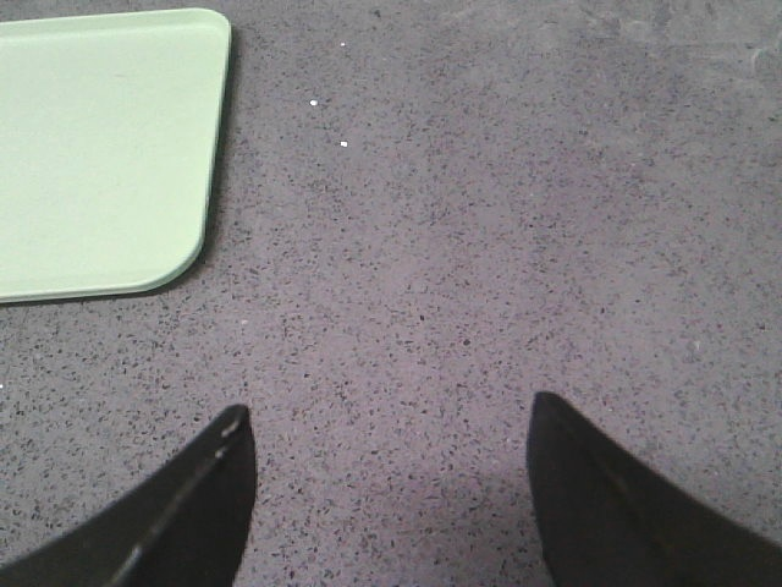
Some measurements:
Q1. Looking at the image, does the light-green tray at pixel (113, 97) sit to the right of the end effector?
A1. no

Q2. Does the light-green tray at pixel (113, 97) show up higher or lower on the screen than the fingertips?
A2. higher

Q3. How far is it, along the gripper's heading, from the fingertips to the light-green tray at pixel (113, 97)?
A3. 14 in

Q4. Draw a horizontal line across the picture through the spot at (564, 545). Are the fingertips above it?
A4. yes

